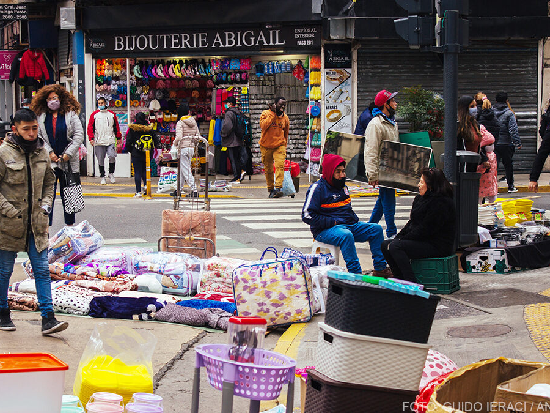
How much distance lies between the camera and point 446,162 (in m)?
8.22

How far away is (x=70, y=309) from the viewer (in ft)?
23.0

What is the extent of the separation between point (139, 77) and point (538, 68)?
11003mm

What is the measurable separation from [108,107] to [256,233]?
11092 millimetres

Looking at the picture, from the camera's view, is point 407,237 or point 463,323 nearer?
point 463,323

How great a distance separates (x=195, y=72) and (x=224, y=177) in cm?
296

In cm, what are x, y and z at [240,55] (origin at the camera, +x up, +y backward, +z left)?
(408, -2049, 94)

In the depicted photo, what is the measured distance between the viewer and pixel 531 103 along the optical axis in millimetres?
20672

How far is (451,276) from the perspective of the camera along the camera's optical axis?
749 centimetres

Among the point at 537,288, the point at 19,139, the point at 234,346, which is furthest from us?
the point at 537,288

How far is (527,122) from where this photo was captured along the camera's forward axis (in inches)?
815

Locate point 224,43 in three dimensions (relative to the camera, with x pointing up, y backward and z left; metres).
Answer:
(4.37, -20.23, 1.35)

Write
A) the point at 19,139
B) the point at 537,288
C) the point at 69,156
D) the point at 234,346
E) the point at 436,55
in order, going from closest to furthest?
the point at 234,346 → the point at 19,139 → the point at 537,288 → the point at 69,156 → the point at 436,55

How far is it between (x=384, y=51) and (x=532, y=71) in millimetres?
4235

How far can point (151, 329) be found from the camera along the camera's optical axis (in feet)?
21.5

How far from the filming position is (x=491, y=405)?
3.52m

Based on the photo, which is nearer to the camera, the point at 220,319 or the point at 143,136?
the point at 220,319

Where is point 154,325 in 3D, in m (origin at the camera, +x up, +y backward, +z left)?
(-1.05, -6.69, 1.07)

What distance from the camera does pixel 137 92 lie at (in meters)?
21.1

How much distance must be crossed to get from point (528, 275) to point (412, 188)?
6.25ft

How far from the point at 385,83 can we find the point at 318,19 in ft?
8.22

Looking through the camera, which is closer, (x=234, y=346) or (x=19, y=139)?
(x=234, y=346)

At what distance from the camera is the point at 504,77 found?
20523 mm
